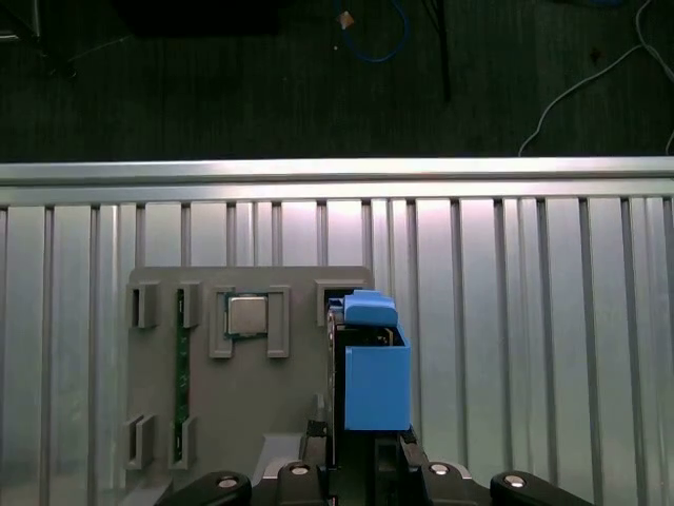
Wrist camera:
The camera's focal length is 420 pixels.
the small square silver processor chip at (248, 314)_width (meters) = 0.031
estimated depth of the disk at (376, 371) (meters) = 0.125
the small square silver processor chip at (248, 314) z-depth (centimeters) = 34.1
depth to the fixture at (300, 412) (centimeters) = 34.8
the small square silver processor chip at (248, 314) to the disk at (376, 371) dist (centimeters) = 23.3
